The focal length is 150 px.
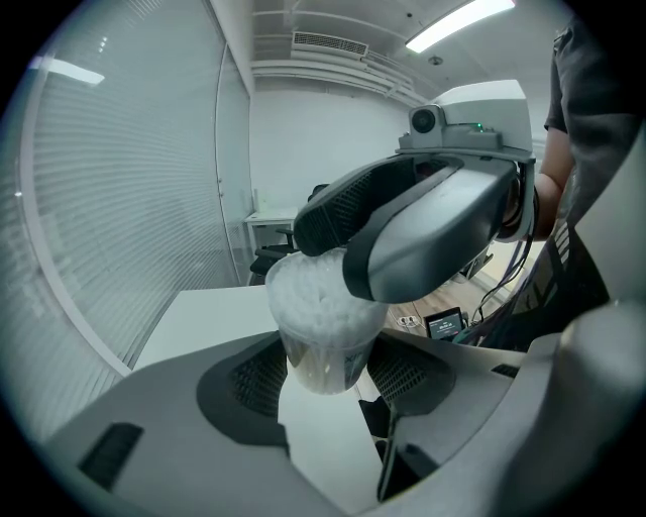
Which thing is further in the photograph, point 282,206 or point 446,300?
point 282,206

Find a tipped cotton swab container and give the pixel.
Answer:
(323, 339)

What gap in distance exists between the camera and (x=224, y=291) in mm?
544

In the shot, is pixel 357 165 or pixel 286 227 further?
pixel 357 165

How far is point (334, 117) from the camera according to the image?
1.82 meters

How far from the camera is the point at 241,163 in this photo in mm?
1411

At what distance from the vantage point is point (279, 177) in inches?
77.72

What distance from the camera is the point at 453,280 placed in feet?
6.34

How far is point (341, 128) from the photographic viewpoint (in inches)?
75.55

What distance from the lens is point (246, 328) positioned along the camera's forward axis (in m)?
0.40

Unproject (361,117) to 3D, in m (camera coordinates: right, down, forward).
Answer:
(0.609, -2.253, 1.906)

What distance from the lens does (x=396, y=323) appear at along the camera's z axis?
1.29 meters

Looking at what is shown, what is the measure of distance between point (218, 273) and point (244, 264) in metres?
0.59

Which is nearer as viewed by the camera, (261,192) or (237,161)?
(237,161)

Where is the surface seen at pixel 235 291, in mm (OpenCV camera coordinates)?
(-350, 135, 549)

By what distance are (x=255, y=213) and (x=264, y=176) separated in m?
0.57

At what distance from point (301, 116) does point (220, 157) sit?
156.5cm

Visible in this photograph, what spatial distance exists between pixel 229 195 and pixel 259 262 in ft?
2.10
